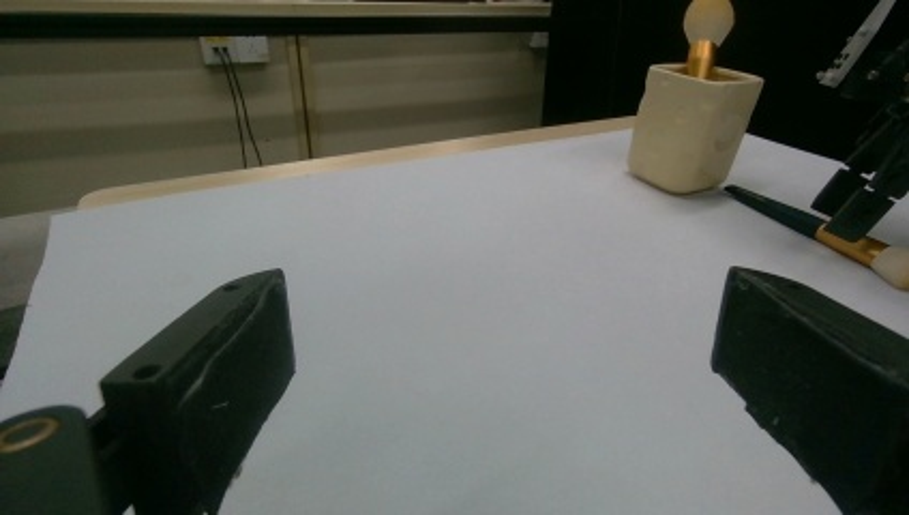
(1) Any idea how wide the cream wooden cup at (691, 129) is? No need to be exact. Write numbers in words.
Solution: Ninety-nine millimetres
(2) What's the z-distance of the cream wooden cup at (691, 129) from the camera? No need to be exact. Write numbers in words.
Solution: Four hundred twenty-two millimetres
